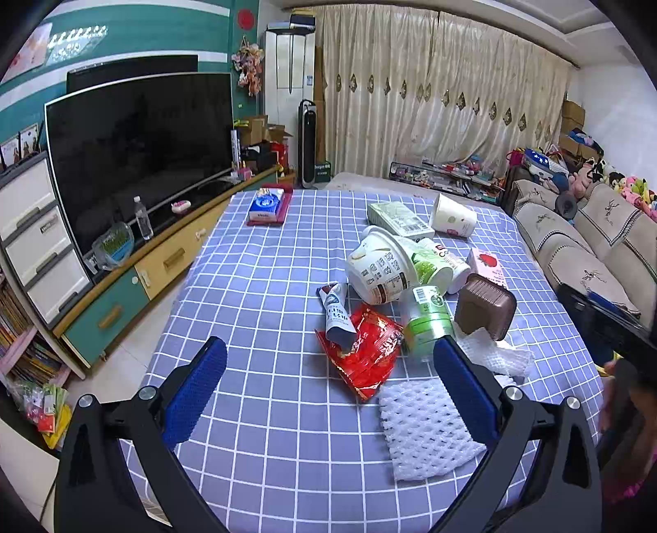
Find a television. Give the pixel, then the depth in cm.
[139, 156], 103.6 centimeters
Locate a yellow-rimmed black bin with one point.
This photo doesn't show any yellow-rimmed black bin.
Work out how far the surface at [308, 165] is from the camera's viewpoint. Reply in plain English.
It's roughly 237.7 centimeters from the lens.
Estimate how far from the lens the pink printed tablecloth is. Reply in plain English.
I don't see the pink printed tablecloth anywhere in the frame.
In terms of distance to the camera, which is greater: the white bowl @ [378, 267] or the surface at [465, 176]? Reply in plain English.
The surface at [465, 176] sits farther back.
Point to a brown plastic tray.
[485, 308]
